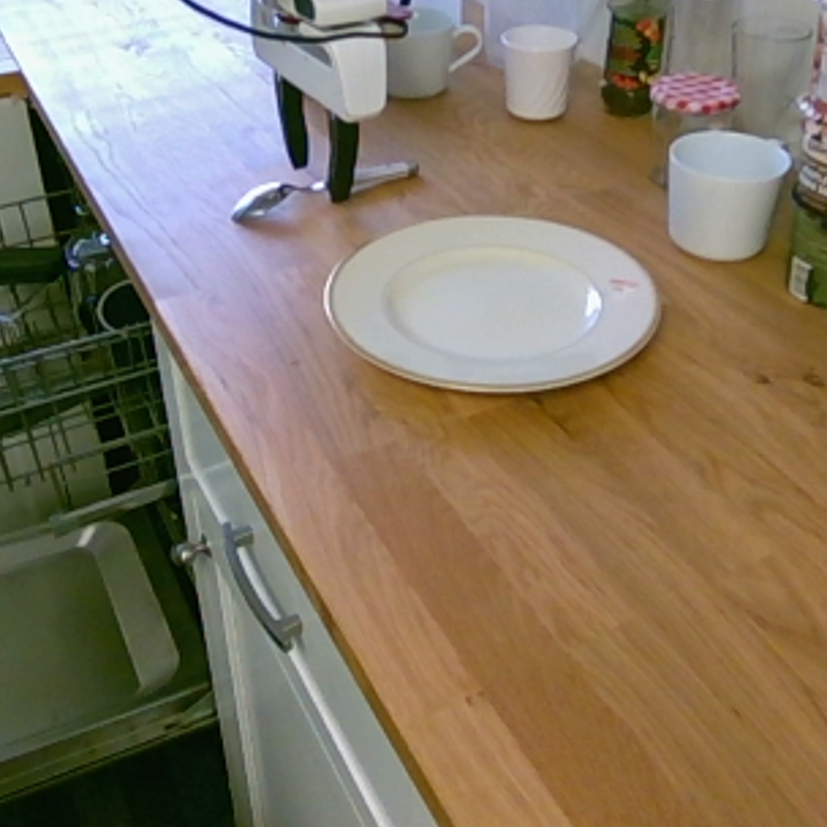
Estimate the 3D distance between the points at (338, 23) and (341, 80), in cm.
4.5
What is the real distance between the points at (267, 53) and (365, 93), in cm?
16.7
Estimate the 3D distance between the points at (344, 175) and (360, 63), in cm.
12.6
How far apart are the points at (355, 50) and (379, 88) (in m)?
0.039
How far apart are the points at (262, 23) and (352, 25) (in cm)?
15.7
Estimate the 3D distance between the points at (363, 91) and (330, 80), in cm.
3.3
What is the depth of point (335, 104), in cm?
88.2
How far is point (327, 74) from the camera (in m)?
0.880
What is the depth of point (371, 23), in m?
0.863
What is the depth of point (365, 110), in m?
0.874
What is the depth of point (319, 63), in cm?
88.9
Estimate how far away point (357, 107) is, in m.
0.869
